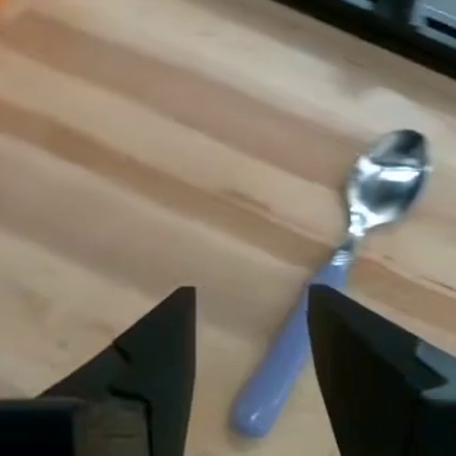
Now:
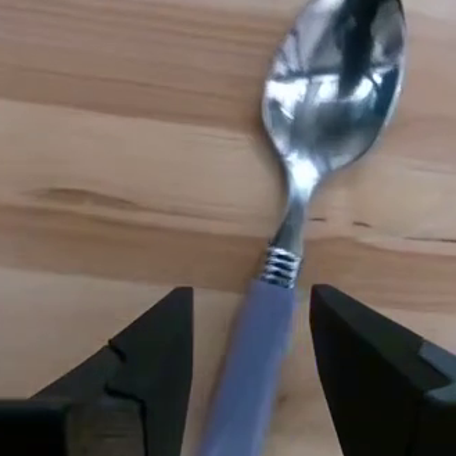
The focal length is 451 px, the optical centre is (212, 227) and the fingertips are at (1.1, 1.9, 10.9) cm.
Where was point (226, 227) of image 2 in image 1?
[314, 236]
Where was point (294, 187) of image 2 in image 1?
[355, 225]
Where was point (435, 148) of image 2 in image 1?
[441, 231]
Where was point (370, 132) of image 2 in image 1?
[405, 201]
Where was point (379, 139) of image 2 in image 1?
[409, 212]
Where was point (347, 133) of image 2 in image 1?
[392, 200]
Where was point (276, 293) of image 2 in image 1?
[337, 273]
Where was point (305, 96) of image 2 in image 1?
[372, 174]
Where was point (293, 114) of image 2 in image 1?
[364, 182]
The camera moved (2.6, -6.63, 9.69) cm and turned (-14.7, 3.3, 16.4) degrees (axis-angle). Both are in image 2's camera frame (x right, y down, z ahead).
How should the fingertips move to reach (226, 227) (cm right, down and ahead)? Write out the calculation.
Same point in image 1: (314, 236)
Lens distortion: small
With the camera's turn undone = (314, 236) rotated by (14.7, -3.3, -16.4) degrees = (272, 94)
Disparity in y = 94 - 227 = -133 px
Pixels from centre = 94 - 227 = -133 px
Depth = (focal length × move down - pixels from centre × move ahead) / disparity = (451 × (-6.63) - (-133) × 9.69) / (-133) = (-2990.13 - (-1288.77)) / (-133) = -1701.36 / (-133) = 12.8 cm
Right of the camera = (x - centre x) × depth / focal length = (226 - 212) × 12.8 / 451 = 0.4 cm
Down from the camera = (y - centre y) × depth / focal length = (227 - 227) × 12.8 / 451 = 0.0 cm
Offset = (right, down, depth) - fingertips = (0.4, 0.0, 12.8) - (1.1, 1.9, 10.9) = (-0.7, -1.9, 1.9) cm
Between the fingers? no
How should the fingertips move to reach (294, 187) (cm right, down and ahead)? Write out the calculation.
Same point in image 1: (355, 225)
Lens distortion: small
With the camera's turn undone = (355, 225) rotated by (14.7, -3.3, -16.4) degrees = (310, 71)
Disparity in y = 71 - 187 = -116 px
Pixels from centre = 71 - 227 = -156 px
Depth = (focal length × move down - pixels from centre × move ahead) / disparity = (451 × (-6.63) - (-156) × 9.69) / (-116) = (-2990.13 - (-1511.64)) / (-116) = -1478.49 / (-116) = 12.7 cm
Right of the camera = (x - centre x) × depth / focal length = (294 - 212) × 12.7 / 451 = 2.3 cm
Down from the camera = (y - centre y) × depth / focal length = (187 - 227) × 12.7 / 451 = -1.1 cm
Offset = (right, down, depth) - fingertips = (2.3, -1.1, 12.7) - (1.1, 1.9, 10.9) = (1.2, -3.0, 1.8) cm
Between the fingers? no
